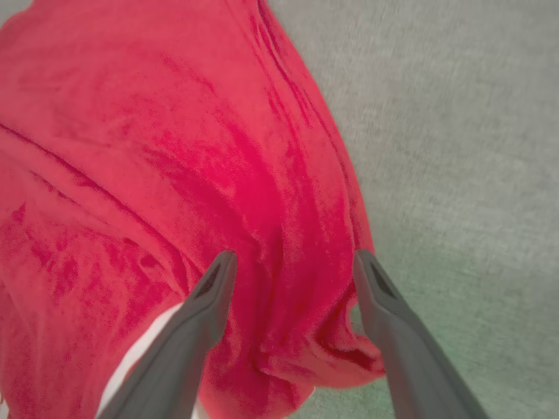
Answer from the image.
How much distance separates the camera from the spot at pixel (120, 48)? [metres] 0.177
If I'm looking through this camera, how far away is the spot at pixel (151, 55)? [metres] 0.169
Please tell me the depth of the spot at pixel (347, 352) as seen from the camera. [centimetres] 11.9
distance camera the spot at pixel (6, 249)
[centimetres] 17.7
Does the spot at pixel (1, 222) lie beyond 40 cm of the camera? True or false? False
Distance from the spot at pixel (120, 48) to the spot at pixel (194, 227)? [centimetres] 12.9
